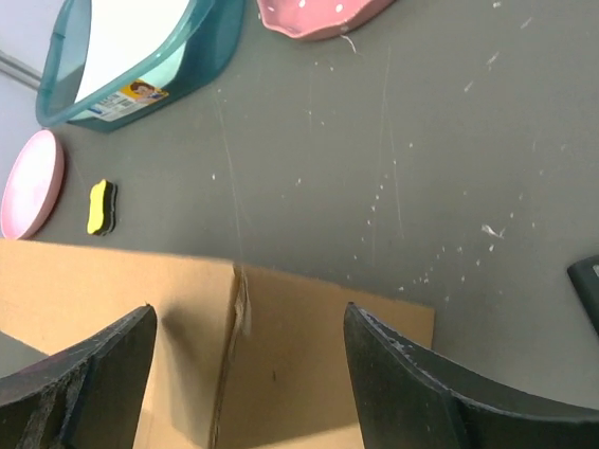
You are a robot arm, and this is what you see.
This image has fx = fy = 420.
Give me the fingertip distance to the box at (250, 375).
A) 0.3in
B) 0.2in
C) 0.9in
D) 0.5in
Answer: C) 0.9in
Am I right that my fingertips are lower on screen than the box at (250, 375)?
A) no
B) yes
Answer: A) no
